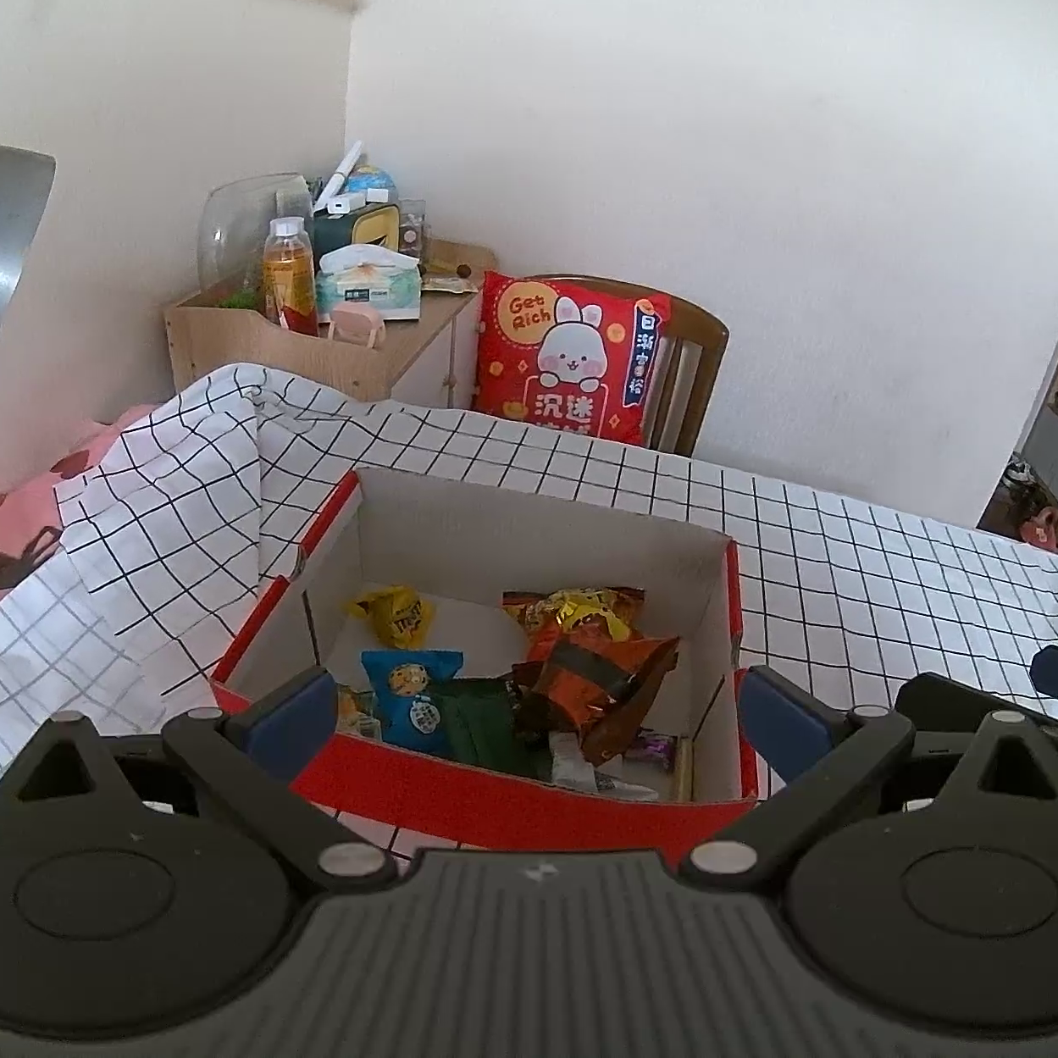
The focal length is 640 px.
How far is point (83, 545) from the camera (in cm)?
44.0
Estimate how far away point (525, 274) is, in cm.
121.7
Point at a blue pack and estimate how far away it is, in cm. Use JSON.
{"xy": [415, 689], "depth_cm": 37.8}
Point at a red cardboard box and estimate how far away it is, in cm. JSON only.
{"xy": [733, 576], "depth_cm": 40.2}
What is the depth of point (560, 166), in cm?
107.7
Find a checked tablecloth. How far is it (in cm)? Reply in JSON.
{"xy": [883, 566], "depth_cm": 59.7}
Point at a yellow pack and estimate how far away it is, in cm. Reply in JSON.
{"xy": [397, 618], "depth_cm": 43.9}
